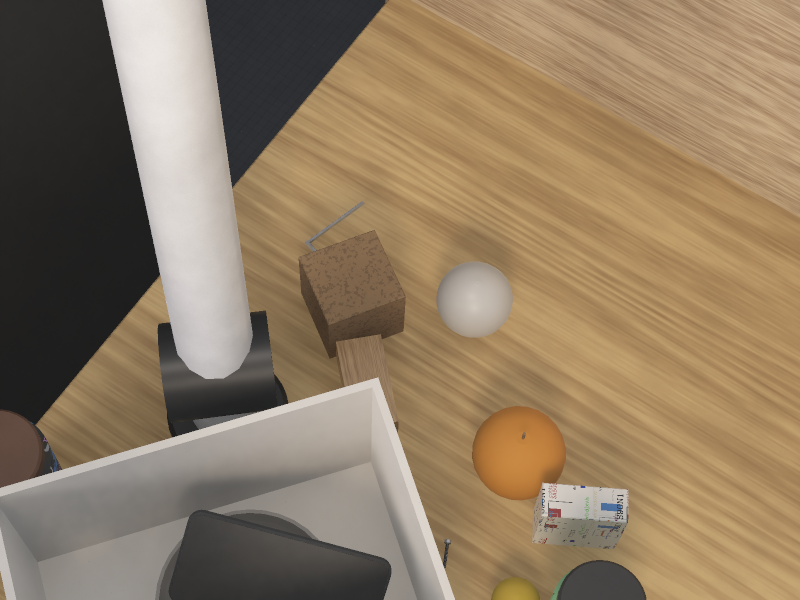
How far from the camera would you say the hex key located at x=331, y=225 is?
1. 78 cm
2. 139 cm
2
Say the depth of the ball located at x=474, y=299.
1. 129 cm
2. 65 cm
1
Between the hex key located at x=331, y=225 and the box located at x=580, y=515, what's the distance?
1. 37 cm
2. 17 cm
1
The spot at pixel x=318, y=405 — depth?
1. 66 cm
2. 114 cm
2
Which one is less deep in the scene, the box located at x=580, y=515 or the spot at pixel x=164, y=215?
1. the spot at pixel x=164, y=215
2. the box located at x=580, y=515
1
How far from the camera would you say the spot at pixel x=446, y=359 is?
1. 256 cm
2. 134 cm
2
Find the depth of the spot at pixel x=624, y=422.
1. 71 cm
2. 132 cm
2
